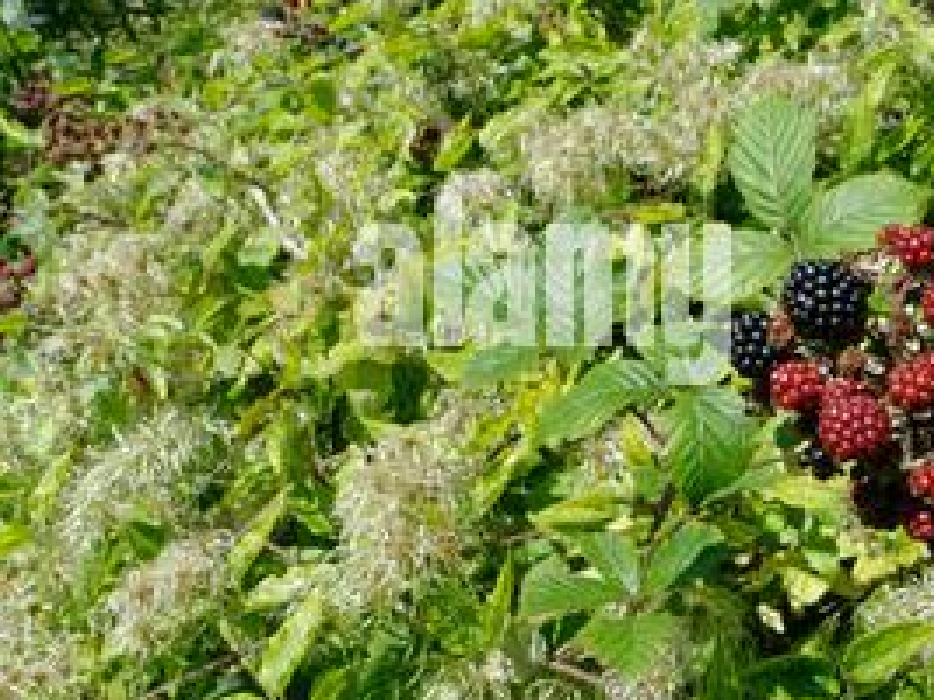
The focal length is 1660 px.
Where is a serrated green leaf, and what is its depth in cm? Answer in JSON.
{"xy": [774, 162], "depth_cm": 41.0}
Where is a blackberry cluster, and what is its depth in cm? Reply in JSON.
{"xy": [907, 386], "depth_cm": 36.0}
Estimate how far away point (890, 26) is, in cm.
50.1
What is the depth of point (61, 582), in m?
0.462
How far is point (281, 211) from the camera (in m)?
0.552
